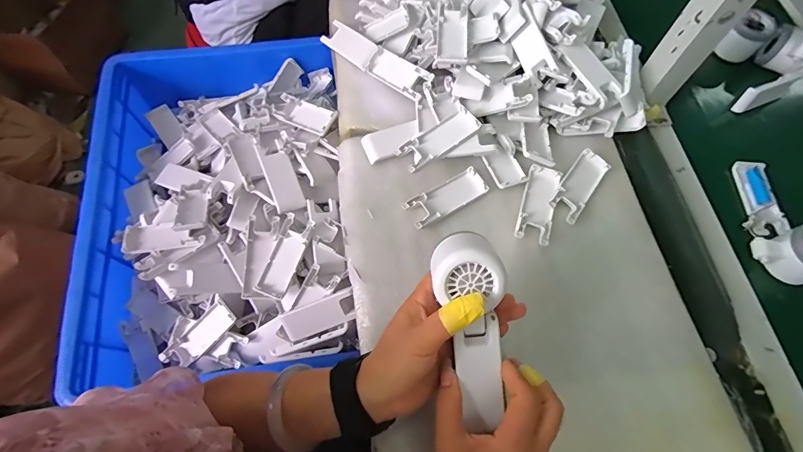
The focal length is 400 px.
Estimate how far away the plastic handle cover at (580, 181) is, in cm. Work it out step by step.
Edges: (604, 160), (566, 219)
Physical size ≈ 8.8 cm
Apparent size = √((604 - 566)² + (219 - 160)²) = 70 px
Depth = focal length · physical size / apparent size = 400 · 8.8 / 70 = 50.3 cm
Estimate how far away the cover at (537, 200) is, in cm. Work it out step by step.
Edges: (557, 171), (539, 244)
Physical size ≈ 9.3 cm
Apparent size = √((557 - 539)² + (244 - 171)²) = 75 px
Depth = focal length · physical size / apparent size = 400 · 9.3 / 75 = 49.6 cm
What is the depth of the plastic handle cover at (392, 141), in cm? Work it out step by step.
Edges: (364, 150), (418, 131)
Physical size ≈ 7.3 cm
Apparent size = √((418 - 364)² + (150 - 131)²) = 57 px
Depth = focal length · physical size / apparent size = 400 · 7.3 / 57 = 51.2 cm
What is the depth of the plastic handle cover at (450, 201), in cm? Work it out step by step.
Edges: (415, 225), (488, 186)
Physical size ≈ 10.1 cm
Apparent size = √((488 - 415)² + (225 - 186)²) = 83 px
Depth = focal length · physical size / apparent size = 400 · 10.1 / 83 = 48.7 cm
